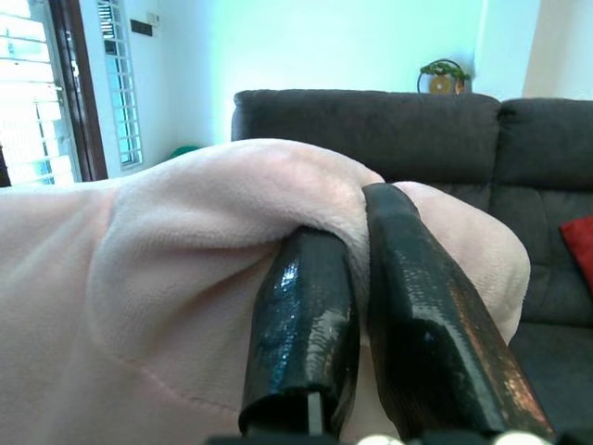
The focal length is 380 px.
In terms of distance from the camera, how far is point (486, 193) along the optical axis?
919 millimetres

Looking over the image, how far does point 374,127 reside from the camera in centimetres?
90.0

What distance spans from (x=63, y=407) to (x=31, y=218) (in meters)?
0.057

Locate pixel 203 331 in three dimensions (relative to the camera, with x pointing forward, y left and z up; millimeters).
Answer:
(84, 22, -25)

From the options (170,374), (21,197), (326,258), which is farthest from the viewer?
(21,197)

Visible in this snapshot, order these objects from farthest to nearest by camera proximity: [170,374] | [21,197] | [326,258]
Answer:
[21,197] > [170,374] > [326,258]

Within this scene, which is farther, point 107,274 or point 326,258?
point 107,274

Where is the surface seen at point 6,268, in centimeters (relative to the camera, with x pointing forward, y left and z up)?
(10.5, 8.3, -1.4)

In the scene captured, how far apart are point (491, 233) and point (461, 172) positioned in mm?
888

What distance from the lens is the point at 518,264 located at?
0.310 ft

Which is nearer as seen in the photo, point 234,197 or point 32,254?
point 234,197

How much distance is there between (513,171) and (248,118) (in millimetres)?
661

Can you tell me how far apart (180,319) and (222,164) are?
0.117 ft

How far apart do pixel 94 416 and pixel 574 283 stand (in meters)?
1.030

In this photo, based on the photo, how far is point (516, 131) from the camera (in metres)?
0.880

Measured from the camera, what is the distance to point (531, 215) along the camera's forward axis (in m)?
0.887

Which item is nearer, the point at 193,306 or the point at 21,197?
the point at 193,306

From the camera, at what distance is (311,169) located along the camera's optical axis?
0.081 m

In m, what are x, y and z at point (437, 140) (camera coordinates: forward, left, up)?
(0.889, -0.326, 0.184)

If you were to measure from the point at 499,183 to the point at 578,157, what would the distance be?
0.164 m

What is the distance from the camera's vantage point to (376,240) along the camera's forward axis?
70 mm

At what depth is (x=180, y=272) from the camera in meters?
0.080

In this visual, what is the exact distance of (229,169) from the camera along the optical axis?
0.082 meters
